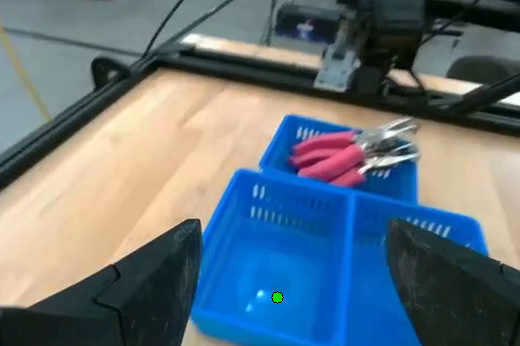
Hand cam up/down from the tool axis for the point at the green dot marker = down
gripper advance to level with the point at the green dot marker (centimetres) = 15.5
